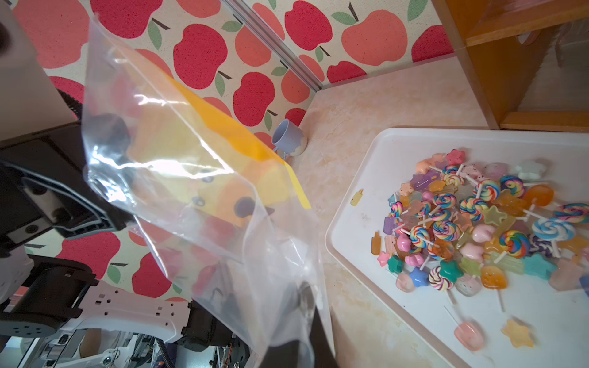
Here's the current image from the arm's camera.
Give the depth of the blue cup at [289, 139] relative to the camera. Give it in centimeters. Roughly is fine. 64cm
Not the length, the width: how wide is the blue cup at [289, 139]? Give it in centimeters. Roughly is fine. 11cm
